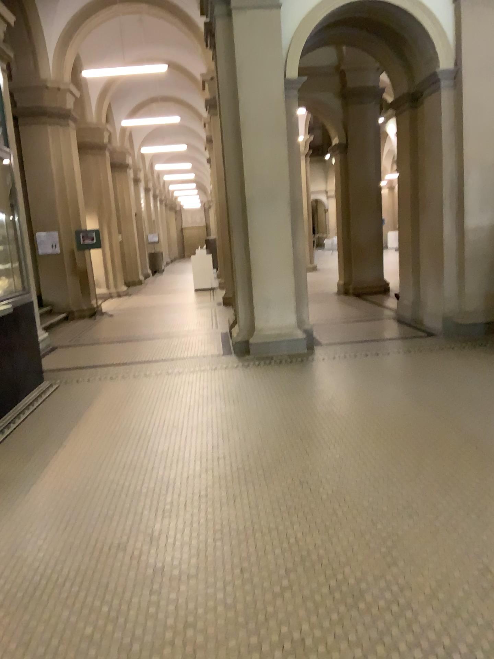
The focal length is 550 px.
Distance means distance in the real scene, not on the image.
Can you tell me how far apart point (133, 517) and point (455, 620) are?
165cm

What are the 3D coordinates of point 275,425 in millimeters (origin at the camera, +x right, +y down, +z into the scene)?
(209, 744, 4207)

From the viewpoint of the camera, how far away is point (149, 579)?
2.40m

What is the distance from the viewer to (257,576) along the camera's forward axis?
7.75 ft

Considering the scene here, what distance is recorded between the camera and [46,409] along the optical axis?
16.1ft

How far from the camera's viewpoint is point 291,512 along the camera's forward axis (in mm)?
2879

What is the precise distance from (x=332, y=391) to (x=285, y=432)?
1044 millimetres

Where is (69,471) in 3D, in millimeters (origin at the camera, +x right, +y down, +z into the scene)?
(-1171, 941, 3604)

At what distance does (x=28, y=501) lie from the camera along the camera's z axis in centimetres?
322

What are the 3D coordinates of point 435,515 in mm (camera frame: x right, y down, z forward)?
(933, 935, 2742)

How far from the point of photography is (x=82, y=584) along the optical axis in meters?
2.40

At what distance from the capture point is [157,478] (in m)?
3.40

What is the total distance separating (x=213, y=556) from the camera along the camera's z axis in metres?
2.53

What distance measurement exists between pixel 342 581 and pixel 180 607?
672 millimetres

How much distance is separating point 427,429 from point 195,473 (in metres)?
1.67

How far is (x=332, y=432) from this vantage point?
3961 mm
